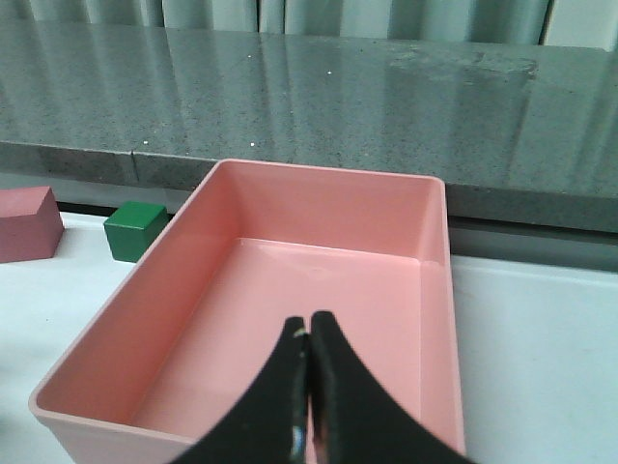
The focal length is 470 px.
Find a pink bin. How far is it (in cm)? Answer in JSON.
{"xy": [271, 242], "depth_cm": 55.7}
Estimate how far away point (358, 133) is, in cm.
60.7
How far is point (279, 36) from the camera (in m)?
1.017
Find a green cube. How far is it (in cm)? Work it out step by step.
Location: (136, 222)
Opposite edges: (112, 252), (151, 203)
Span in pixels = sqrt((151 - 112)**2 + (252 - 203)**2) = 63 px
True span ~ 6.7 cm
Depth = focal length * true span / span in pixels = 470 * 6.7 / 63 = 50.0 cm
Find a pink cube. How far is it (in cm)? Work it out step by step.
Location: (31, 222)
Opposite edges: (31, 188), (31, 259)
Span in pixels = 259 - 188 = 71 px
True span ~ 7.9 cm
Depth = focal length * true span / span in pixels = 470 * 7.9 / 71 = 52.3 cm
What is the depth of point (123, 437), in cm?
26.0
